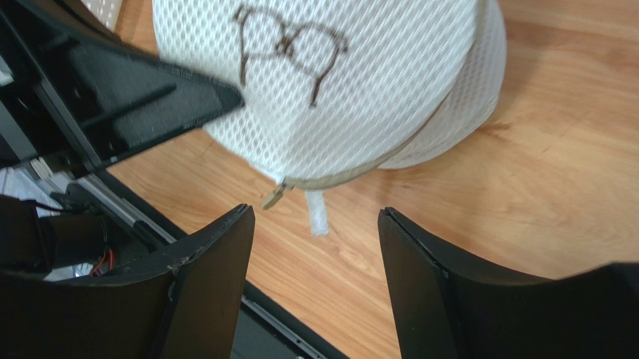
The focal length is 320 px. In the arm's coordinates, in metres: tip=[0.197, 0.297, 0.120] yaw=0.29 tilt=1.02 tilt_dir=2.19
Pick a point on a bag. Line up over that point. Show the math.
Bag: pixel (367, 76)
Going straight down, the gripper lands at: (382, 207)
Gap right in the image ~ 0.021 m, ignoring height (the point only appears left of the landing spot because of the viewpoint)
Gap up in the image ~ 0.067 m
Image right, in the arm's axes = (cos(yaw), sin(yaw)) = (cos(0.29), sin(0.29)) = (0.958, 0.286)
Image up, in the arm's axes = (-sin(yaw), cos(yaw)) = (-0.286, 0.958)
Move = gap right * image right + gap up * image up = 0.021 * (0.958, 0.286) + 0.067 * (-0.286, 0.958) = (0.001, 0.070) m
New position = tip + move = (0.197, 0.297) + (0.001, 0.070) = (0.198, 0.367) m
Length of the move = sqrt(0.001**2 + 0.070**2) = 0.070 m
Lined up to begin with (within 0.02 m)? 0.070 >= 0.02, so no
